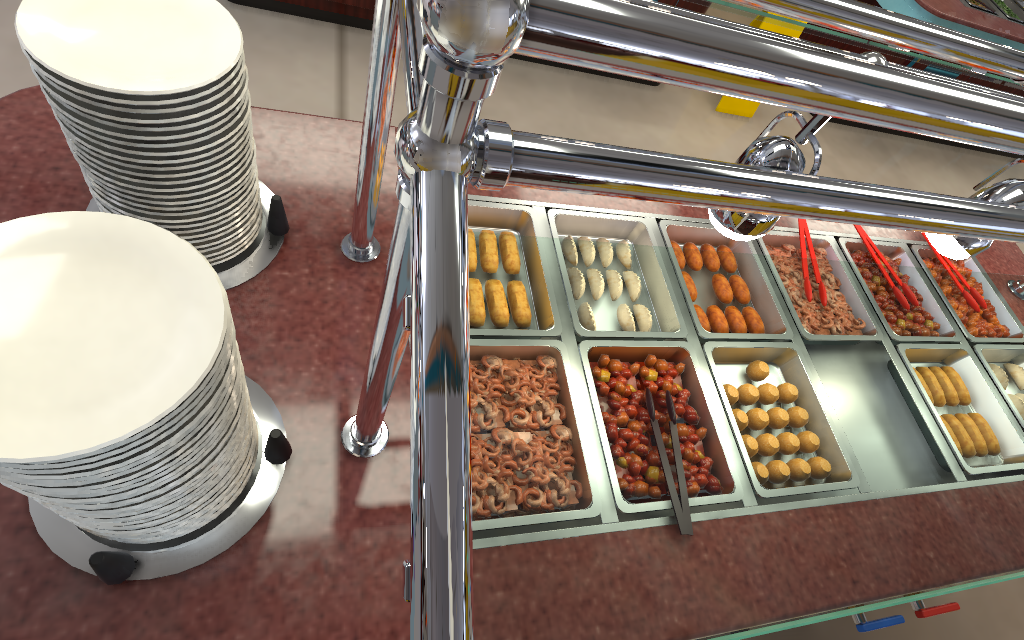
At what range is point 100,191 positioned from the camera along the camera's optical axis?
0.743 meters

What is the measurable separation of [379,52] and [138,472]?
523 mm

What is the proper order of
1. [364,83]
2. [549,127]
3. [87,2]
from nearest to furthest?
[87,2] < [364,83] < [549,127]

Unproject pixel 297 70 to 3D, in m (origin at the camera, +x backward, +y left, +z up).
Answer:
(-2.412, 0.950, 1.105)

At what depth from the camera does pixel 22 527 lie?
0.659 m

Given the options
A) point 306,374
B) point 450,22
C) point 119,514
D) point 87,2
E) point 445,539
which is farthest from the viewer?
point 306,374

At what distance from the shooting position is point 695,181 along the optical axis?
415 millimetres

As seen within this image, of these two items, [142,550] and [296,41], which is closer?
[142,550]

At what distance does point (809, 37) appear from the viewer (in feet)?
12.192

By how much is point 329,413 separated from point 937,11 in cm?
375.5

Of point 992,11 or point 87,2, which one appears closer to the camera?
point 87,2

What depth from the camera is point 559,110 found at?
9.375ft

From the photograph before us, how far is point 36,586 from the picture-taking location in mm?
635

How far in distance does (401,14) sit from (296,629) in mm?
709

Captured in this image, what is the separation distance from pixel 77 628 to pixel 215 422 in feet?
1.161

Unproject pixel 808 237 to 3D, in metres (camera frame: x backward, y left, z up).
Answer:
(-1.440, -0.784, 0.218)

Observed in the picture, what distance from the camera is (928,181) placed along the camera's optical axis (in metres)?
3.747

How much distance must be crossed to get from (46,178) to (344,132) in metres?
0.510

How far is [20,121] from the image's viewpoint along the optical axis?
3.053ft

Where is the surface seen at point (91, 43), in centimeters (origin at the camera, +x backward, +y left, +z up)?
(-62.4, 48.2, 31.7)

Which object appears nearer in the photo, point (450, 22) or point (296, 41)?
point (450, 22)

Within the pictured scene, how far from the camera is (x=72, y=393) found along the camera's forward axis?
1.368 ft

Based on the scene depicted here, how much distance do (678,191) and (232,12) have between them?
9.201 ft
